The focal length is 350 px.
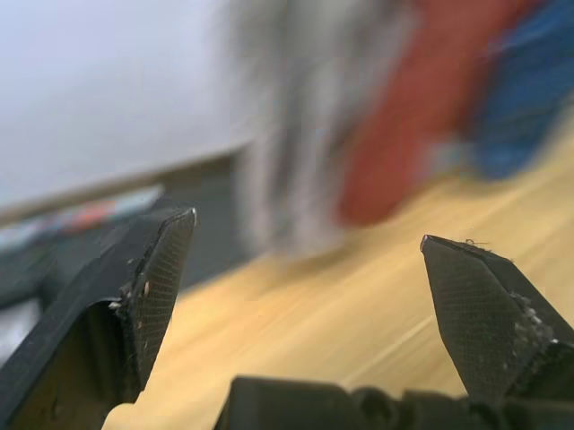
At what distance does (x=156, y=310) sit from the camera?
0.237 feet

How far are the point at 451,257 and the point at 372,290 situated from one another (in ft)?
0.473

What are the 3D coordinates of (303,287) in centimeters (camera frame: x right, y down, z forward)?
(1.3, 5.0, 23.4)

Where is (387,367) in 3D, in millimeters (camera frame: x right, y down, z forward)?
(58, 87, 195)

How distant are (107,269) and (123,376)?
0.068 feet

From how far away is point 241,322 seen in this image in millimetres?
219

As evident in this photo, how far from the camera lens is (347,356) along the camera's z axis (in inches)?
7.94

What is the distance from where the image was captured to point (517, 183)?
0.288m

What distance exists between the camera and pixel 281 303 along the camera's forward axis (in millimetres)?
227

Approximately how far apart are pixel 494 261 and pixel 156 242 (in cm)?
7.3

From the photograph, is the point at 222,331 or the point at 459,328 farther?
the point at 222,331

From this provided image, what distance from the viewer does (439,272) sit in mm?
96

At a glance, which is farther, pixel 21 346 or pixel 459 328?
pixel 459 328

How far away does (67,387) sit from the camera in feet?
0.181

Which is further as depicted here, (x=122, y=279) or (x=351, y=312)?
(x=351, y=312)

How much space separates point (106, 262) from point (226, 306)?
169mm

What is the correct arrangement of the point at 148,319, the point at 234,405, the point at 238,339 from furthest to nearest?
the point at 238,339 → the point at 148,319 → the point at 234,405

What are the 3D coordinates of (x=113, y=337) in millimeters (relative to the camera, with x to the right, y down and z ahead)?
(-30, 22, 61)

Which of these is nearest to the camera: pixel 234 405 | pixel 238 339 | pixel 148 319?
pixel 234 405

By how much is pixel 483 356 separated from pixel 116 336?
73 millimetres

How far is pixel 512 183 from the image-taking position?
0.945ft

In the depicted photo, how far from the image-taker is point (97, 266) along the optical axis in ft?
0.216
